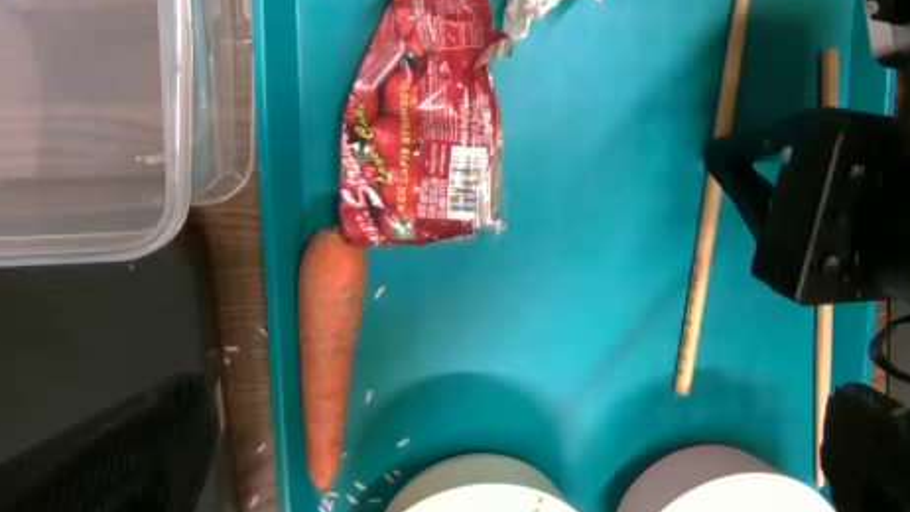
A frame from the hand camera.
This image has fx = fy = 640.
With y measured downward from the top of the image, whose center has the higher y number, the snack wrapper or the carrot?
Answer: the carrot
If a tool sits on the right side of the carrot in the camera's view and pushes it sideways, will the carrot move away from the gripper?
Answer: yes
